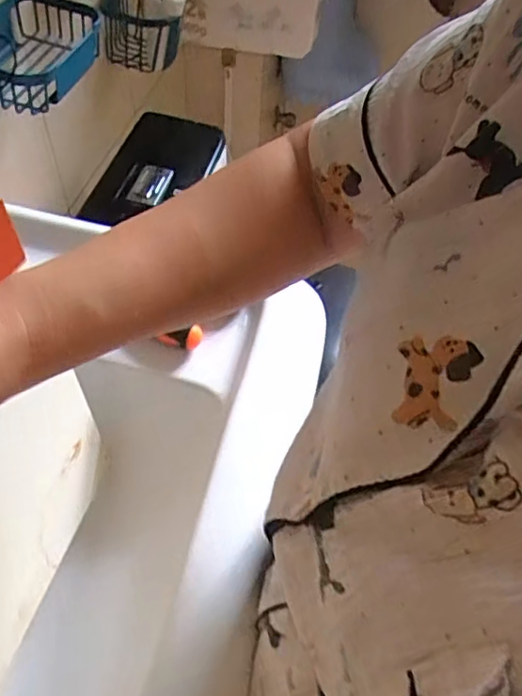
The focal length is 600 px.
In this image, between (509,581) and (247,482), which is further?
(247,482)

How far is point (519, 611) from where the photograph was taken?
0.179m

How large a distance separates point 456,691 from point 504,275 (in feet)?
0.473

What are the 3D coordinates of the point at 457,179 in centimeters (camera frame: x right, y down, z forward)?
(9.3, -8.0, 28.0)

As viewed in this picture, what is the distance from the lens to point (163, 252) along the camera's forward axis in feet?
1.006

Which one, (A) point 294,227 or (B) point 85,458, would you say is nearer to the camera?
(A) point 294,227

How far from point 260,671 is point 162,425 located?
221 mm

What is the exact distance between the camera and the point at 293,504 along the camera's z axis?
281 millimetres

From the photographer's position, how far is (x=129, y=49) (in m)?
0.965

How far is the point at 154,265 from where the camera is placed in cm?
30.3

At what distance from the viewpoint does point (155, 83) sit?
1.178 meters

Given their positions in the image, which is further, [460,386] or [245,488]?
[245,488]

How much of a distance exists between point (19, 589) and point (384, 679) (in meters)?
0.350

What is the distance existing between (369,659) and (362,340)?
0.122 meters

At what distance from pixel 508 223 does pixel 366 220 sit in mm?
92

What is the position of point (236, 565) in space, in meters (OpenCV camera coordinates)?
(-0.019, 0.151, 0.447)

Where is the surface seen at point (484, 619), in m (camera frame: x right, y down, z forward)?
(0.063, 0.075, 0.186)

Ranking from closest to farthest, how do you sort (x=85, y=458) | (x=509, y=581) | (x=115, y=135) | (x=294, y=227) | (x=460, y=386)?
(x=509, y=581)
(x=460, y=386)
(x=294, y=227)
(x=85, y=458)
(x=115, y=135)

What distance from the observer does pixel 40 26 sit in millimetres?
695

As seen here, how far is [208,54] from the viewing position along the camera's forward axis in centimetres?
120.7

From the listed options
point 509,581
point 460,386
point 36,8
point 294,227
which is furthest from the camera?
point 36,8

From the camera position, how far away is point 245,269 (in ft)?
1.082

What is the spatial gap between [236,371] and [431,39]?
0.327 meters
